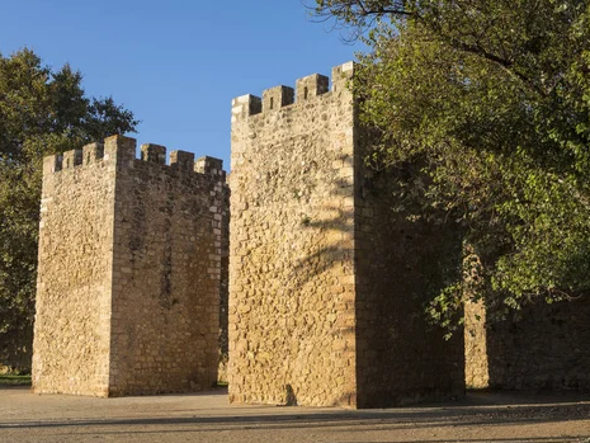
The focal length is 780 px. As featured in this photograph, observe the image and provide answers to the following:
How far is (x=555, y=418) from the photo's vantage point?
1216cm

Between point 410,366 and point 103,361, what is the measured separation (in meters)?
7.31

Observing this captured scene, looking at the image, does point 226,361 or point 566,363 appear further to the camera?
point 226,361

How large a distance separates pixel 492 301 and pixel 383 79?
178 inches

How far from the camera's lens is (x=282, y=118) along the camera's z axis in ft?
49.3

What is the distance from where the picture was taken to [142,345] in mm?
18421

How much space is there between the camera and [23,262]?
2241 centimetres

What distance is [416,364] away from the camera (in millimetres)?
14728

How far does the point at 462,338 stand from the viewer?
51.3 feet

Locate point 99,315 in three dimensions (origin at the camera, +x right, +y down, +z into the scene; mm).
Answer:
(-4511, 2168, 18253)

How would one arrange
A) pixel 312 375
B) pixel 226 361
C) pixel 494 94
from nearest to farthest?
pixel 494 94 → pixel 312 375 → pixel 226 361

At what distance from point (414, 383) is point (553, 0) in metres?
8.04

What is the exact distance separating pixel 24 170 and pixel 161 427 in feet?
44.9

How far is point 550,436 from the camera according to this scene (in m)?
10.1

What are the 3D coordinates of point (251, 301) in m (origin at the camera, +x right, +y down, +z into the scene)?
(-0.83, 1.53, 15.09)

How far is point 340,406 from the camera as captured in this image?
44.0 feet

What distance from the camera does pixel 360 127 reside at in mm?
13784

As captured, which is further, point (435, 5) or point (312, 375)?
point (312, 375)

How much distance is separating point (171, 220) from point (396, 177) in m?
7.03

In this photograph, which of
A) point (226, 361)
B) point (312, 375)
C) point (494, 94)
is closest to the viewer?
point (494, 94)

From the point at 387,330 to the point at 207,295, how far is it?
7.26 meters

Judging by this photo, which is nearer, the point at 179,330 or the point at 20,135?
the point at 179,330

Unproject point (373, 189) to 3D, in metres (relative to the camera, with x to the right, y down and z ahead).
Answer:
(1.41, -0.57, 13.99)
